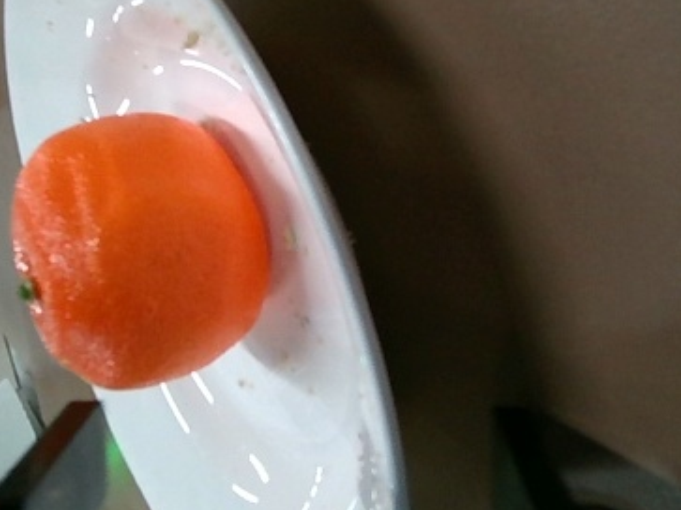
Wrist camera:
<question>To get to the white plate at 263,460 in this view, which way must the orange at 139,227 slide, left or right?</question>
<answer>right</answer>
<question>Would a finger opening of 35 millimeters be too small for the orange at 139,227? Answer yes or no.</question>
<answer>Yes.</answer>
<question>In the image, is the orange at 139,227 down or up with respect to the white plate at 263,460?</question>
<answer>up</answer>
